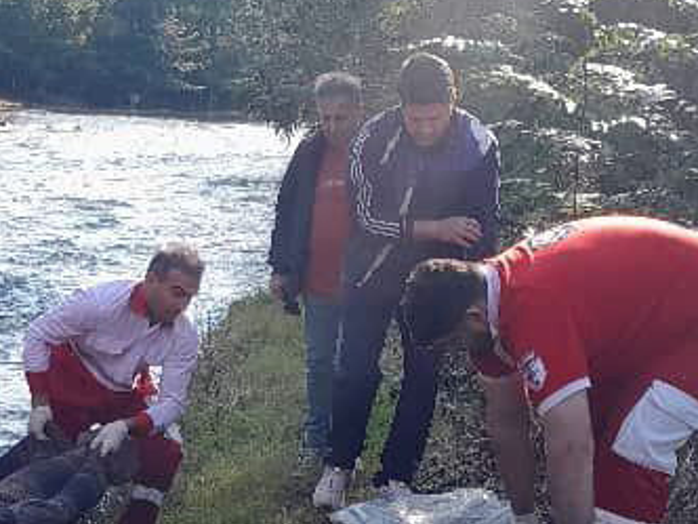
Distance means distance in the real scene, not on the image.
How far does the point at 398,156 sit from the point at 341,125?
1.73 ft

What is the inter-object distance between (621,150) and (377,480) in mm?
2378

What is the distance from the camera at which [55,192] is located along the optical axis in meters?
19.6

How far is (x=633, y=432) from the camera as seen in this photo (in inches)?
155

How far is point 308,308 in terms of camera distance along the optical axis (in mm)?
6063

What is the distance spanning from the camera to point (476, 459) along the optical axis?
568 centimetres

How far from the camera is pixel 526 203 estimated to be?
6.84m

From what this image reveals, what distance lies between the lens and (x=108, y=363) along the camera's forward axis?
18.1ft

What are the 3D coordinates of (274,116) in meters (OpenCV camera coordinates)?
(-0.98, -1.86, 17.00)

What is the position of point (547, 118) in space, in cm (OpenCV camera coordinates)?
(102, -73, 684)

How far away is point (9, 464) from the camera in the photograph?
17.5 feet

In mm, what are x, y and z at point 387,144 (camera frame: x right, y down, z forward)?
(154, -475, 5379)

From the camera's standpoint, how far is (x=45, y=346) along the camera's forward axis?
5428mm

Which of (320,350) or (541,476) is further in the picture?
(320,350)

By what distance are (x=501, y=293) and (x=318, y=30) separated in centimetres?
1220

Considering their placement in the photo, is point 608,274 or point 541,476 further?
point 541,476

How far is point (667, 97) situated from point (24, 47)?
47770 millimetres

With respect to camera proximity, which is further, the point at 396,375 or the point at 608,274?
the point at 396,375

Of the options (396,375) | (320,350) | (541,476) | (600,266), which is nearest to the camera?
(600,266)

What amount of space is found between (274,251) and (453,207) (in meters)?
1.01

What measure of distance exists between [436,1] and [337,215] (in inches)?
348

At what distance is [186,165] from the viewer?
25382mm

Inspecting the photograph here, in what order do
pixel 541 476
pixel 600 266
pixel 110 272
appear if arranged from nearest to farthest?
pixel 600 266 < pixel 541 476 < pixel 110 272
